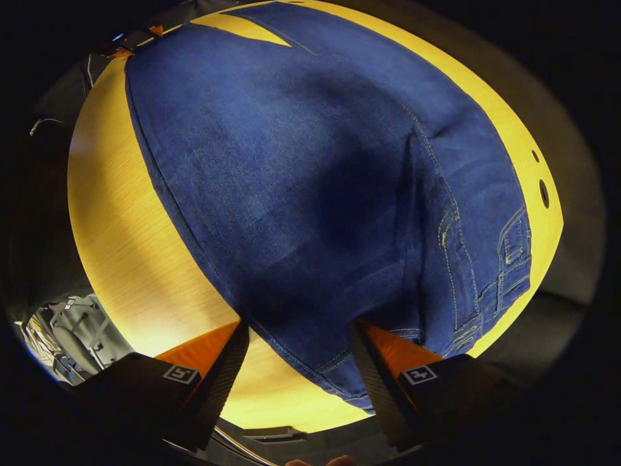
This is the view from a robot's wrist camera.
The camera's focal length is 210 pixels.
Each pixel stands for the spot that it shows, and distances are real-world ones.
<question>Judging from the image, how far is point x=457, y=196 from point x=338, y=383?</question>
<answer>20.7 centimeters</answer>
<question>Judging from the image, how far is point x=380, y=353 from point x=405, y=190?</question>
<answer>12.2 centimeters</answer>
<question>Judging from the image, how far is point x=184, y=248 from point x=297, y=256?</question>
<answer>8.0 centimeters</answer>
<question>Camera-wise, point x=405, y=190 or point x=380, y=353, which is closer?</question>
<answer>point x=380, y=353</answer>
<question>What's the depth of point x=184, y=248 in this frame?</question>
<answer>12.5 centimeters</answer>
